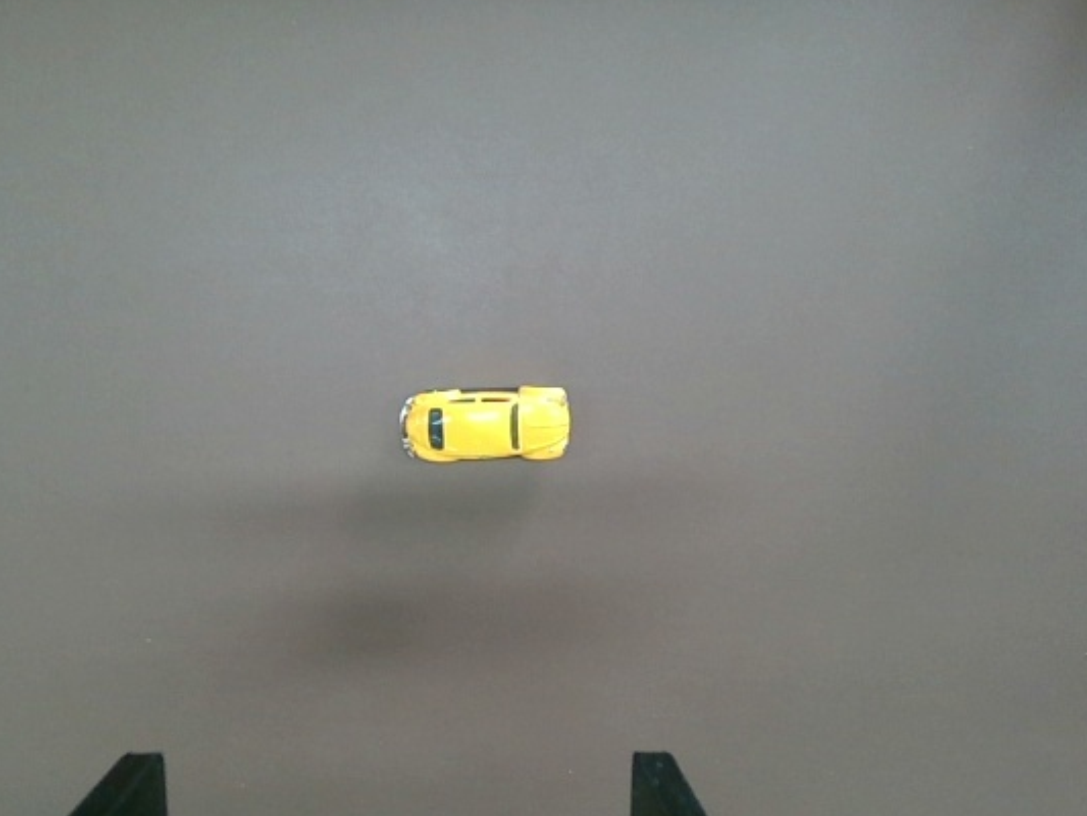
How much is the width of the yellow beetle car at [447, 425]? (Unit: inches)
1.7

